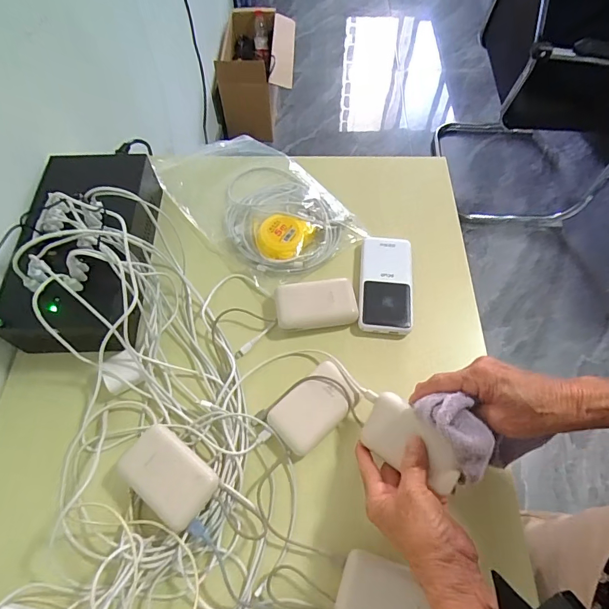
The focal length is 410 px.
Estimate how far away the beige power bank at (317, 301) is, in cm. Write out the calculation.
Endpoints: (275, 310), (356, 302)
Physical size ≈ 10.5 cm
Apparent size = √((356 - 275)² + (310 - 302)²) = 81 px
Distance = focal length · physical size / apparent size = 410 · 10.5 / 81 = 53.1 cm
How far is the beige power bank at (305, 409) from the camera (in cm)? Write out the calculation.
Endpoints: (279, 438), (345, 380)
Physical size ≈ 10.1 cm
Apparent size = √((345 - 279)² + (438 - 380)²) = 88 px
Distance = focal length · physical size / apparent size = 410 · 10.1 / 88 = 47.1 cm
